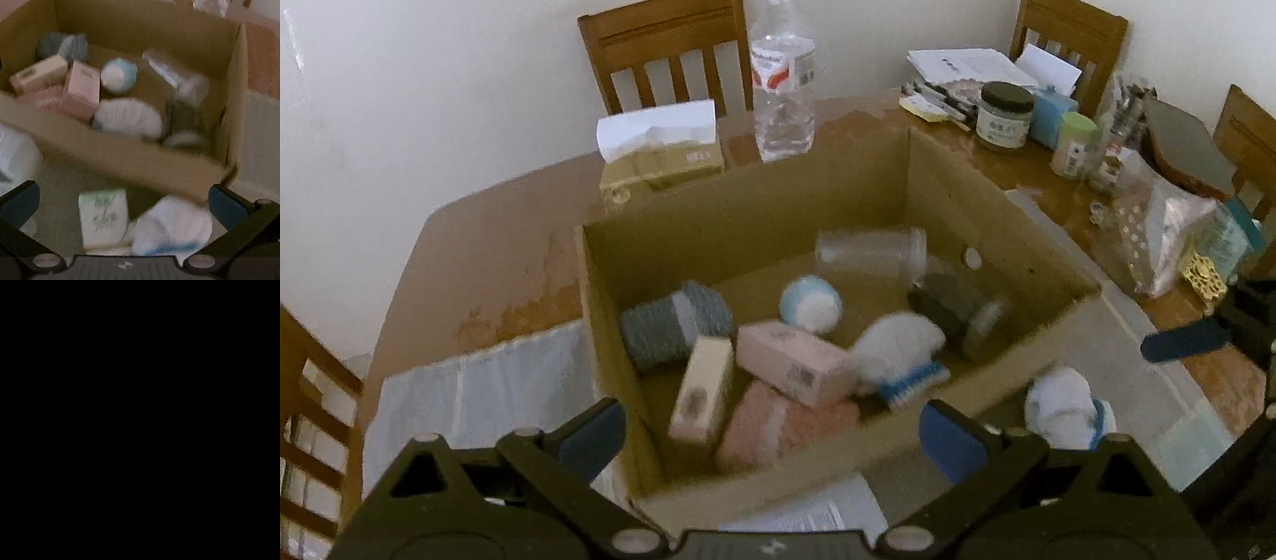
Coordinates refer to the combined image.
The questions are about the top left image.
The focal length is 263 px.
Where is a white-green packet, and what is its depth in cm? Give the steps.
Pixel: (103, 215)
Endpoints: (80, 225), (129, 220)
Span in pixels = √((129 - 80)² + (225 - 220)²) = 49 px
Real span ≈ 4.5 cm
Depth = focal length · real span / span in pixels = 263 · 4.5 / 49 = 24.2 cm
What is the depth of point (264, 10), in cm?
94.8
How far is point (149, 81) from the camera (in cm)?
36.2
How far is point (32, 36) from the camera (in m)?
0.349
